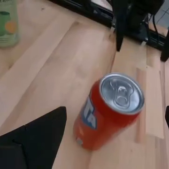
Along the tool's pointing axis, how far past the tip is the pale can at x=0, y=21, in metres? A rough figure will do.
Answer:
I'd say 0.17 metres.
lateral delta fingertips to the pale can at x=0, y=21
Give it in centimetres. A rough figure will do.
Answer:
From here, 18 centimetres left.
